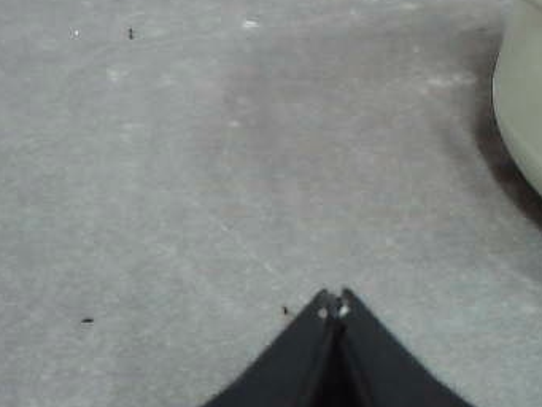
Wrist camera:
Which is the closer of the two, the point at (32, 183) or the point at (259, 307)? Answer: the point at (259, 307)
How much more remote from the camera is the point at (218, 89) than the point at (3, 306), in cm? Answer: 13.2 centimetres
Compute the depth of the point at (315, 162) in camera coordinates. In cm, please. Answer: 35.9 centimetres
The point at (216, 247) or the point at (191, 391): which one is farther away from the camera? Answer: the point at (216, 247)
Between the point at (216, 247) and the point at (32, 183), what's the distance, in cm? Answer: 9.7 centimetres
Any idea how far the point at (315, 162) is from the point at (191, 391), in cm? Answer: 14.4 centimetres
